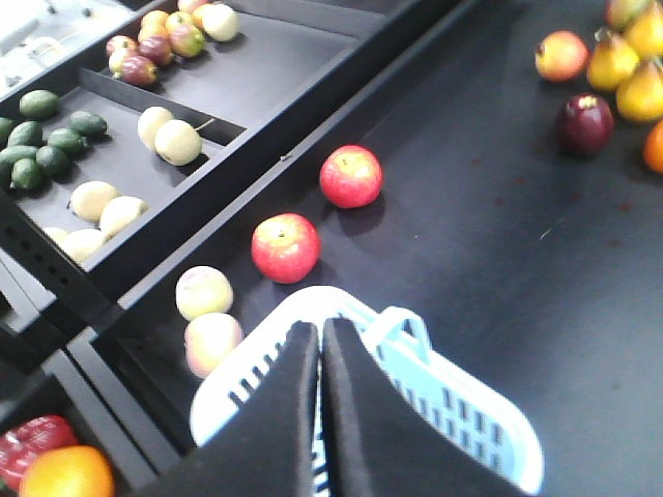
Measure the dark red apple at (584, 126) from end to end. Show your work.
True size ≈ 8.4 cm
Endpoints: (584, 93), (584, 155)
Size in the image = 155 - 93 = 62 px
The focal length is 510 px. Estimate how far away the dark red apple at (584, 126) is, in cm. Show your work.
Distance from the camera = focal length × true size / size in the image = 510 × 8.4 / 62 = 69.1 cm
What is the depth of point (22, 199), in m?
1.027
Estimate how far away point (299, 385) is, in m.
0.086
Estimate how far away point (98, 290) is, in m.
0.691
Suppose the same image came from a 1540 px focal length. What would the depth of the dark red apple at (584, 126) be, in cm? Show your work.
Distance from the camera = focal length × true size / size in the image = 1540 × 8.4 / 62 = 208.6 cm
